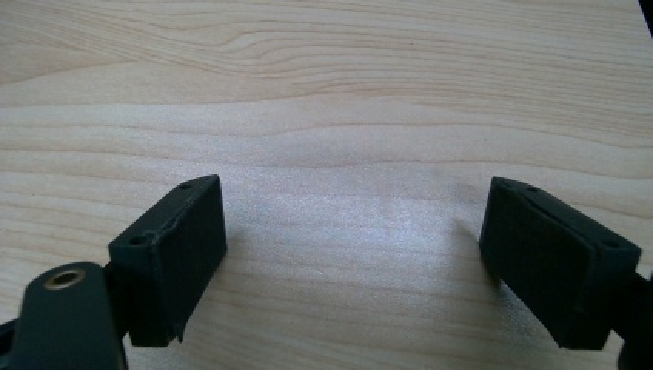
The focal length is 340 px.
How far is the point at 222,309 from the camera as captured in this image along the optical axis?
0.308ft

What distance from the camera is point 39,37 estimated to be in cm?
14.4

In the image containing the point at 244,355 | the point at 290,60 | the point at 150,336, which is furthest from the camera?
the point at 290,60

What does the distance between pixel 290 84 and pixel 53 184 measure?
8.9cm

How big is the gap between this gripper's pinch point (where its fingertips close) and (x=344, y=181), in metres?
0.008

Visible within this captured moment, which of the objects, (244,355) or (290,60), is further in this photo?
(290,60)

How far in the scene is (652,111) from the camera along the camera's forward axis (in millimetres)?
127

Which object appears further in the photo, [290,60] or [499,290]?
[290,60]

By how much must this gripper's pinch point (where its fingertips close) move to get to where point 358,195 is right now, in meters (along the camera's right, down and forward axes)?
(0.002, -0.003, -0.002)

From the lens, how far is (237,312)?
0.307 ft

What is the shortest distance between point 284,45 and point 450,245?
104 mm

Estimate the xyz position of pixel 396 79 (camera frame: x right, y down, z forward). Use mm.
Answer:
(28, -42, 133)

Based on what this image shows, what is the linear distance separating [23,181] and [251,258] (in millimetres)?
84

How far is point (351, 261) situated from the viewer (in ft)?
0.329

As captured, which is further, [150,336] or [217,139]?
[217,139]

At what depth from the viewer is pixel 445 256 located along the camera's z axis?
101mm

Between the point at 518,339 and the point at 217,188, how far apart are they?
0.090 metres

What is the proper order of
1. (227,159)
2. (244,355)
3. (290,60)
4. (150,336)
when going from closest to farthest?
(150,336) → (244,355) → (227,159) → (290,60)

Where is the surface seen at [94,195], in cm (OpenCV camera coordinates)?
(-7.6, 0.3, 11.0)

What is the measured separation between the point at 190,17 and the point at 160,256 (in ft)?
0.431

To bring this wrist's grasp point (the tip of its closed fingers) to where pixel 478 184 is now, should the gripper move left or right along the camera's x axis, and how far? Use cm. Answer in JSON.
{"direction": "right", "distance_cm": 4.2}

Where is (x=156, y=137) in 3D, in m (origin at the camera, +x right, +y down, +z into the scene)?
(-0.061, -0.017, 0.120)

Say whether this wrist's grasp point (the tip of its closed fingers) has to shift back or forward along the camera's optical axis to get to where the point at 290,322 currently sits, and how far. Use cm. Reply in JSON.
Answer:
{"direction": "back", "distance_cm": 2.0}

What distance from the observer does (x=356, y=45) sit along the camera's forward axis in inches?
5.60

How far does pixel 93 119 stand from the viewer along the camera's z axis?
124mm

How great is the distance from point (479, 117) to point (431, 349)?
0.273 feet

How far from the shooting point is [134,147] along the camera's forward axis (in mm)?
118
